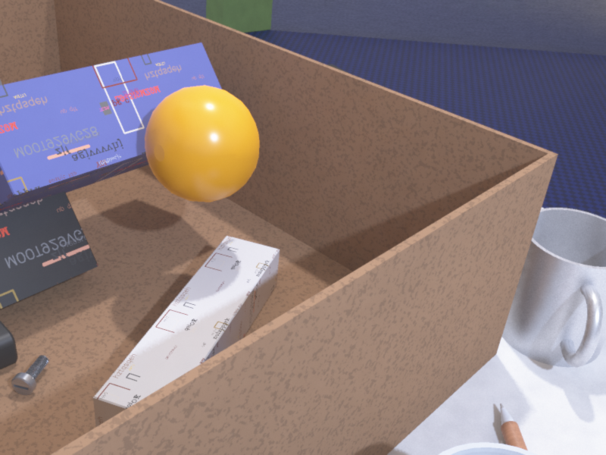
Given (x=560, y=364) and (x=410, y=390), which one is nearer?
(x=410, y=390)

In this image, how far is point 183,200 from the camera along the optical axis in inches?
27.14

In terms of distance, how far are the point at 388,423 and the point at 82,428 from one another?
19.0cm

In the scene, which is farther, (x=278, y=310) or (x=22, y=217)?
(x=278, y=310)

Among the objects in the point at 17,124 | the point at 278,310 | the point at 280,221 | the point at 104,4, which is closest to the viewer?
the point at 17,124

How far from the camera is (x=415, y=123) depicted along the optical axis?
51.4 cm

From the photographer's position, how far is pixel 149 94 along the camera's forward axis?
53.7 centimetres

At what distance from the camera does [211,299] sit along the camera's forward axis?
1.654 ft

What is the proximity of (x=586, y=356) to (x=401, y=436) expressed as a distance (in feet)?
0.461

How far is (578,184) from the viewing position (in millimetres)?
2407

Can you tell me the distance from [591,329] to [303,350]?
25.5 cm

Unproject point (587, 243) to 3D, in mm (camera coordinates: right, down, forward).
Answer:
(226, 12, 563)

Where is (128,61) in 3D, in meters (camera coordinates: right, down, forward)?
(-0.131, -0.125, 0.531)

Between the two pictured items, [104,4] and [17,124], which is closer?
[17,124]

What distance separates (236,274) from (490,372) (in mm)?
202

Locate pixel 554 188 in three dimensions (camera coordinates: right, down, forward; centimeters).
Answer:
(84.1, -13.1, 236.7)

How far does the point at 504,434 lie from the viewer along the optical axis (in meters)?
0.464

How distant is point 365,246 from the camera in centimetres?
59.2

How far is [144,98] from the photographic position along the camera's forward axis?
20.97 inches

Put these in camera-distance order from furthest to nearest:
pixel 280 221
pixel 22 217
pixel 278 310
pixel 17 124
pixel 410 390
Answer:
pixel 280 221 → pixel 278 310 → pixel 22 217 → pixel 17 124 → pixel 410 390

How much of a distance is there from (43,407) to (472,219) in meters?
0.294

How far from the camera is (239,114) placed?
1.597 feet

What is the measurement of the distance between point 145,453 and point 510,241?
0.287 m
